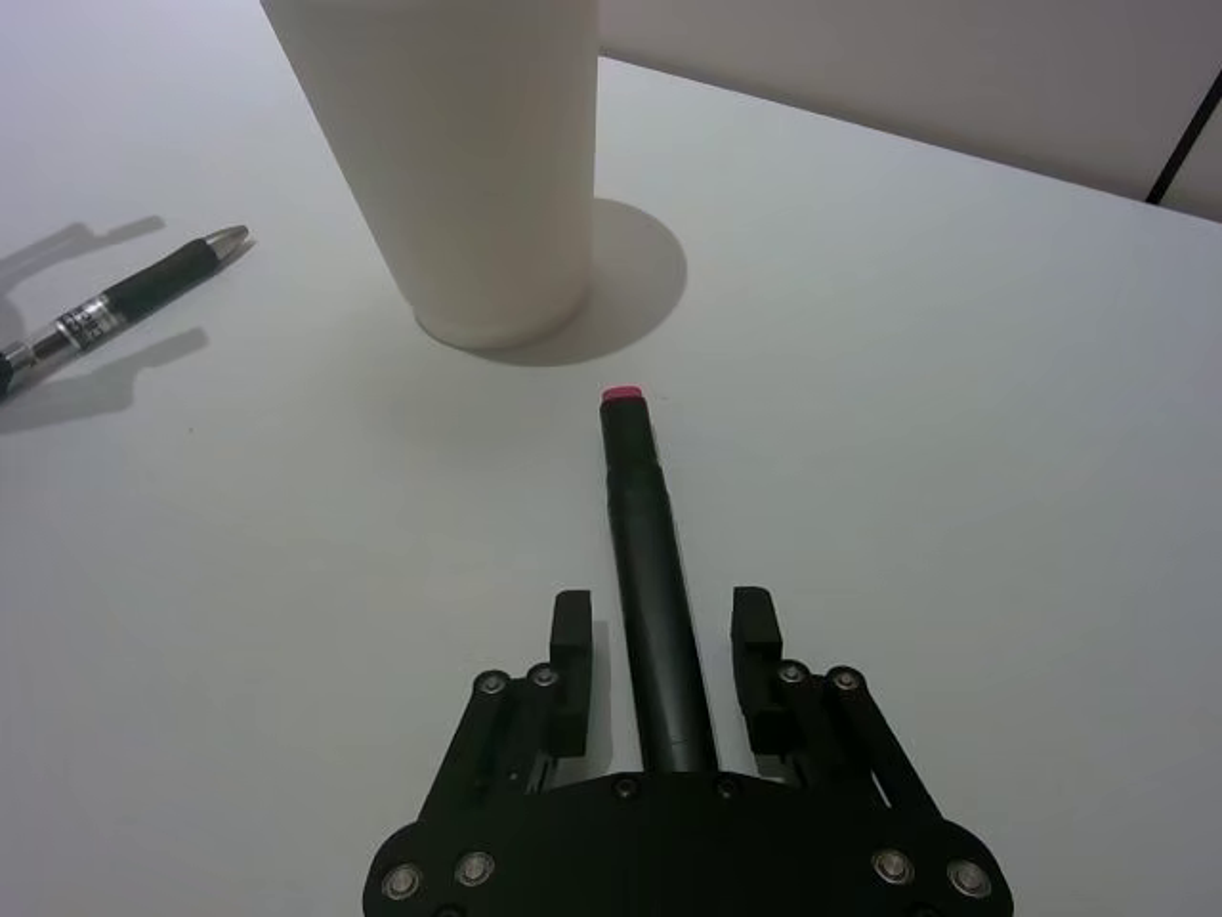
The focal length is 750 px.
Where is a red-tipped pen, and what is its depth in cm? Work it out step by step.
Position in the image: (648, 574)
Edge pixels: (618, 587), (682, 576)
Span in pixels = sqrt((682 - 618)**2 + (587 - 576)**2) = 65 px
True span ~ 1.6 cm
Distance from the camera = focal length * true span / span in pixels = 750 * 1.6 / 65 = 18.5 cm
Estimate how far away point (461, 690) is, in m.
0.177
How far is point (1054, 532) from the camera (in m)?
0.197
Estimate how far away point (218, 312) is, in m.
0.264
